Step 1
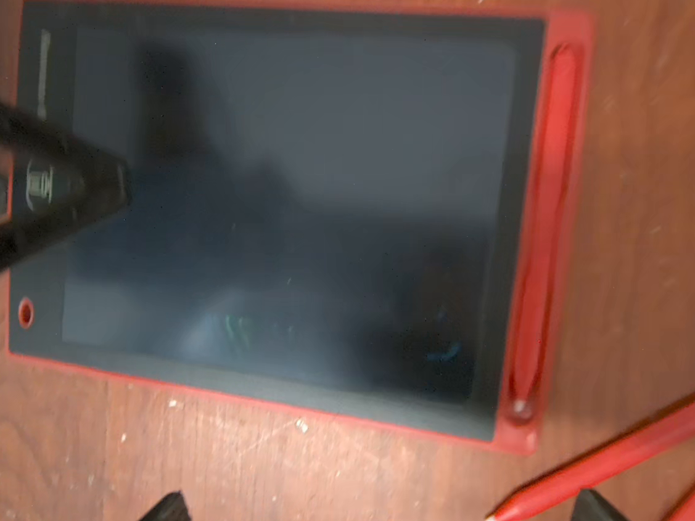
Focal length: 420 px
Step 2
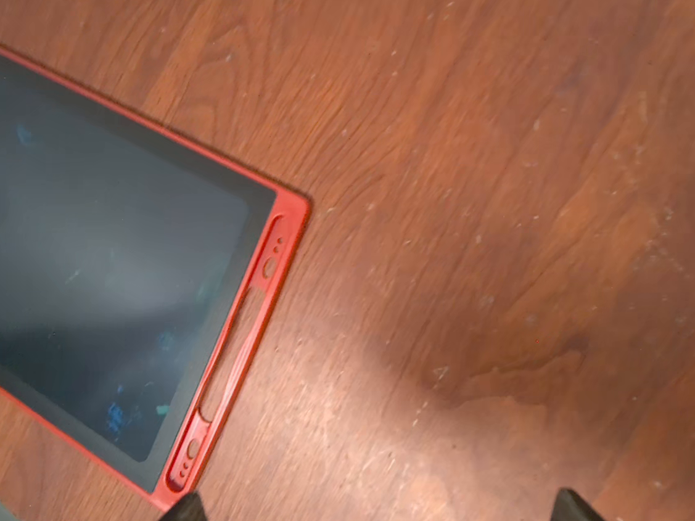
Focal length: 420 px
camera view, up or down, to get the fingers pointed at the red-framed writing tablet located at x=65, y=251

Up

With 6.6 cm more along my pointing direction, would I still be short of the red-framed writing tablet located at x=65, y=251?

Yes

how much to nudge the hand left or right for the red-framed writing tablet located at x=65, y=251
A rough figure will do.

Left: 15 cm

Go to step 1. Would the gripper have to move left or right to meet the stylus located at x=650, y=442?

Right

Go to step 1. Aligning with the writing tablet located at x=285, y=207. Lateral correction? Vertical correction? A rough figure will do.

Left: 4 cm, then up: 4 cm

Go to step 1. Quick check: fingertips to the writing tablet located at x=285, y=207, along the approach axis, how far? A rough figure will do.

9 cm

